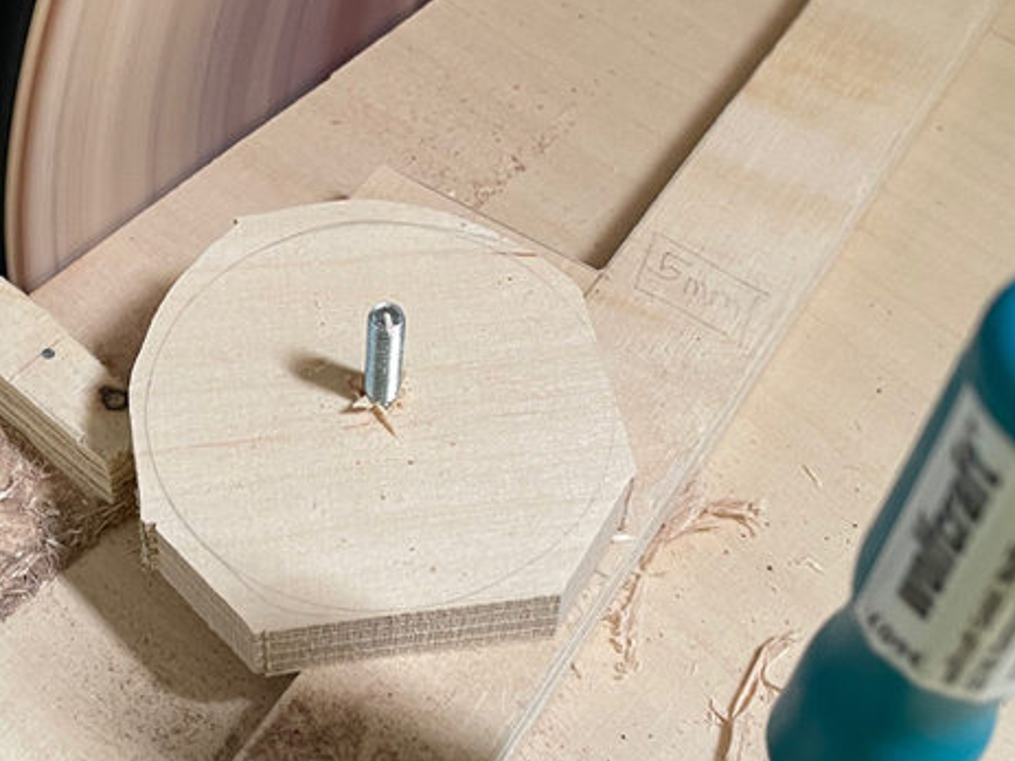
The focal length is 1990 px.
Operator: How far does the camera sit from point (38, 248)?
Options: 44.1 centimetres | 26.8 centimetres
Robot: 44.1 centimetres
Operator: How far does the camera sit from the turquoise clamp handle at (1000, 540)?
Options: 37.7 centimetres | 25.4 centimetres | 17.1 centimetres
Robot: 25.4 centimetres
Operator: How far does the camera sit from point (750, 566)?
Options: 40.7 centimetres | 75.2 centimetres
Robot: 40.7 centimetres
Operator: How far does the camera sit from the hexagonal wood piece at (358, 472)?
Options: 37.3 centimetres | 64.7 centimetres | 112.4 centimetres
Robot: 37.3 centimetres
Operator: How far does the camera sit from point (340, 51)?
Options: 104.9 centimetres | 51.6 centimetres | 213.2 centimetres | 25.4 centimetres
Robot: 51.6 centimetres
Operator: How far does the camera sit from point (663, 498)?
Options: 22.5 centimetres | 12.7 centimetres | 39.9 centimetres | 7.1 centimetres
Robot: 39.9 centimetres
